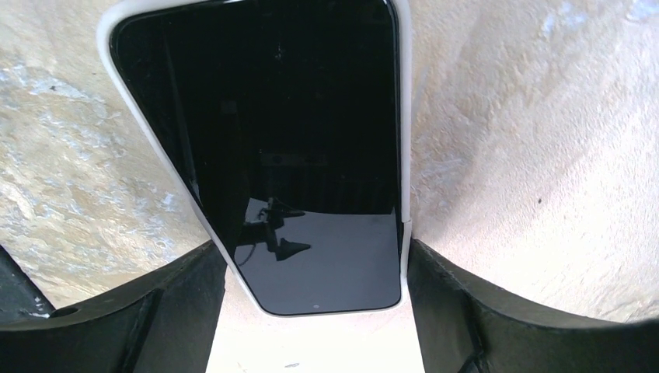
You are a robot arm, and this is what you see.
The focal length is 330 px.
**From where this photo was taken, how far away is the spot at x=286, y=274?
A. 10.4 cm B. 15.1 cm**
B

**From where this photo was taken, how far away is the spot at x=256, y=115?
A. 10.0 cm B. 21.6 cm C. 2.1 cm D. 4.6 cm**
A

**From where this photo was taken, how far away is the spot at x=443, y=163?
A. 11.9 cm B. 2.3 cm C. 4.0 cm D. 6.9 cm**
A

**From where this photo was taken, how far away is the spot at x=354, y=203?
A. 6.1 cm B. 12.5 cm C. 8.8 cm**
B

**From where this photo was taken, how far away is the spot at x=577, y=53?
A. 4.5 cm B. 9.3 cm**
B

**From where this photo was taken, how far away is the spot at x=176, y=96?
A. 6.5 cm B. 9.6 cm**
B

